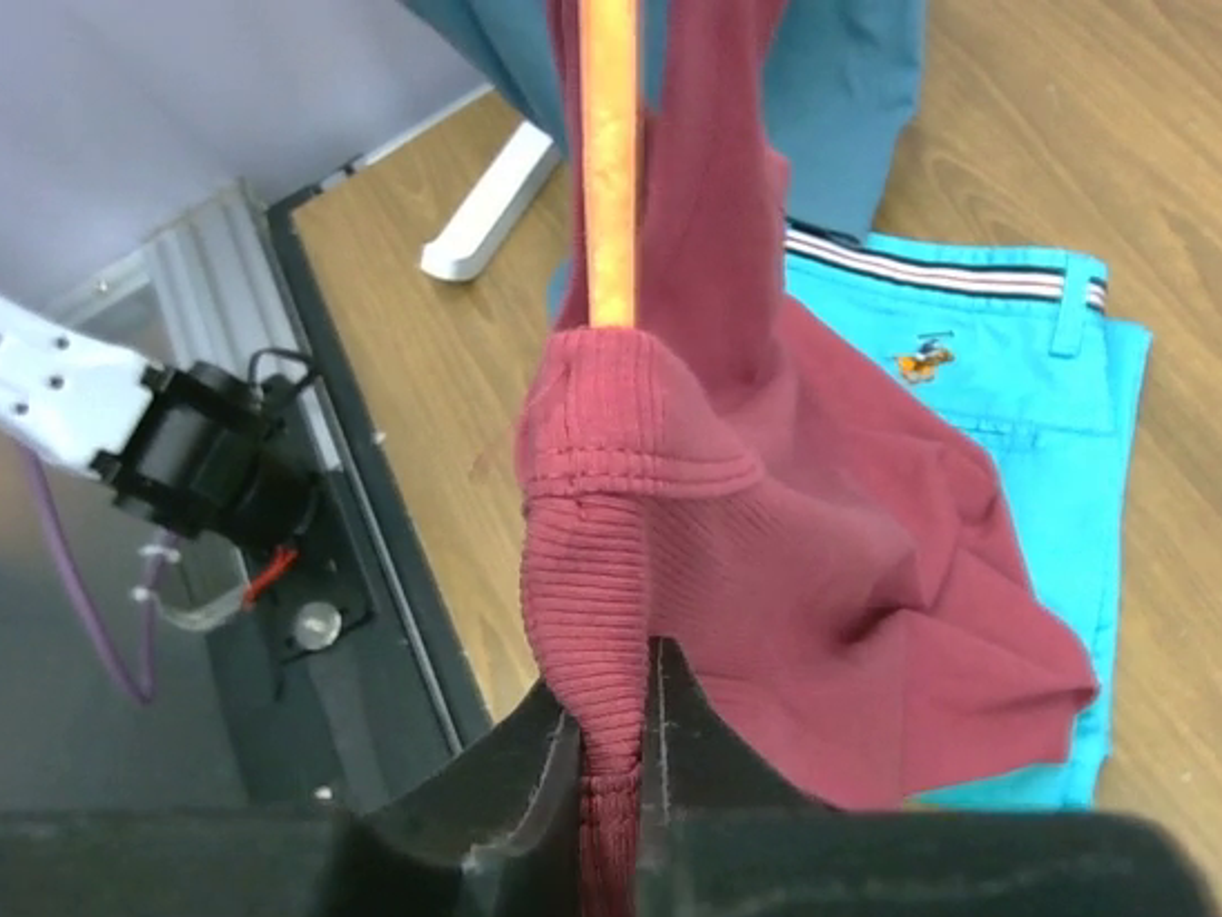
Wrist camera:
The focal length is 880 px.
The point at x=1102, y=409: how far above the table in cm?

3.1 centimeters

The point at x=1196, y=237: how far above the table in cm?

0.0 centimeters

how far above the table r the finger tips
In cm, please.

31.7 centimeters

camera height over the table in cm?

45.9 centimeters

